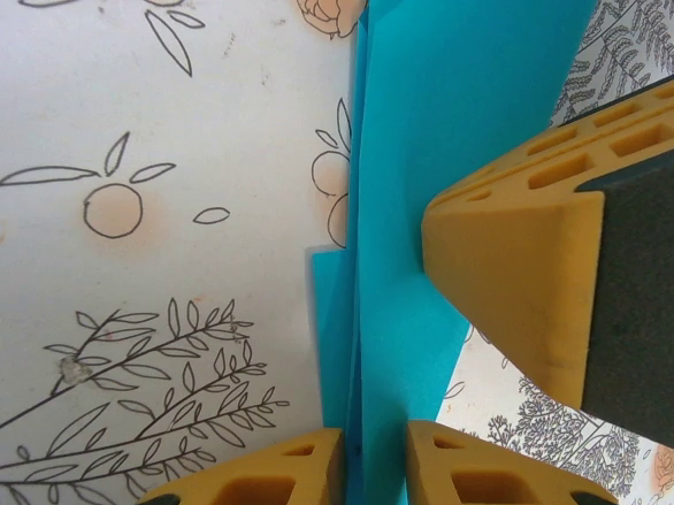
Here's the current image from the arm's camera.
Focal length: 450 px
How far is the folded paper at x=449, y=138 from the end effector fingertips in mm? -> 66
